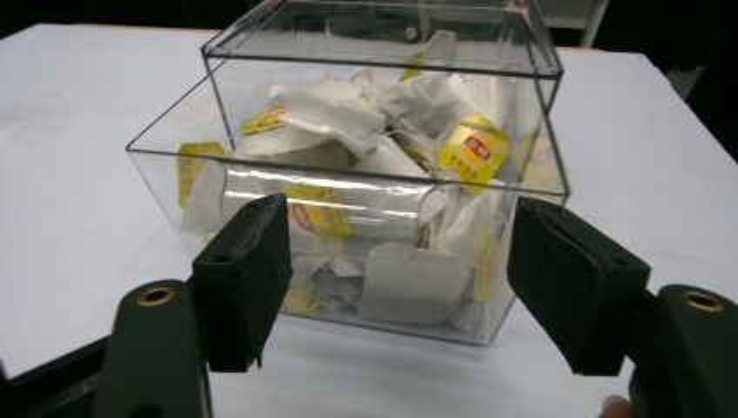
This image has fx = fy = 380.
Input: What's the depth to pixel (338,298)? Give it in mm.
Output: Roughly 174 mm.
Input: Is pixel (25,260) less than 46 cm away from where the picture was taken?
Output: Yes.
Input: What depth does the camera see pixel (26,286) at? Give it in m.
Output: Around 0.214 m.
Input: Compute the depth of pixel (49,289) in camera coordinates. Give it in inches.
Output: The camera is 8.3 in from pixel (49,289).
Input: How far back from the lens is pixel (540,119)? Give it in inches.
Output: The camera is 5.9 in from pixel (540,119).
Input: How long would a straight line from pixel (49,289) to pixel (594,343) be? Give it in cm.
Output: approx 26.4 cm
